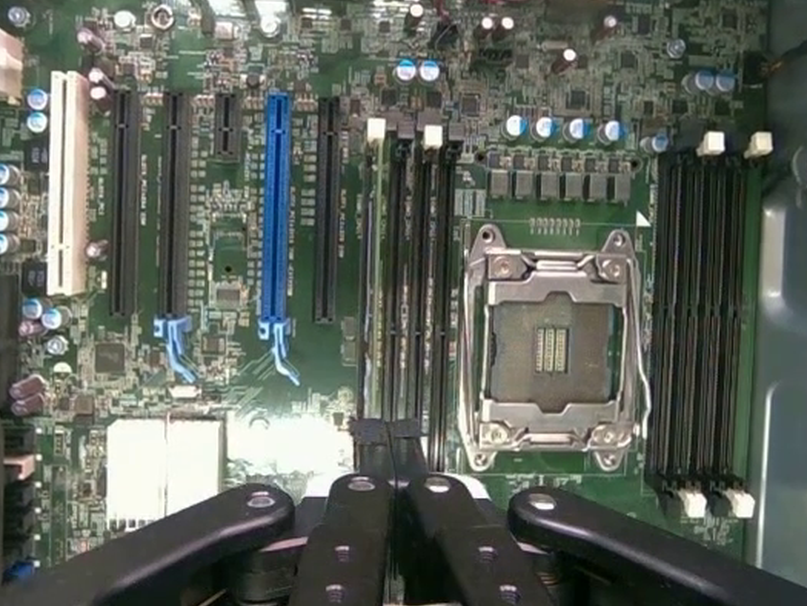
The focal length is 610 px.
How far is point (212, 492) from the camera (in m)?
0.242
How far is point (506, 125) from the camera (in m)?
0.246
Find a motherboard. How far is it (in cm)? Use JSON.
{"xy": [286, 228], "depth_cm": 24.8}
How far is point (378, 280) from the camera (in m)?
0.251
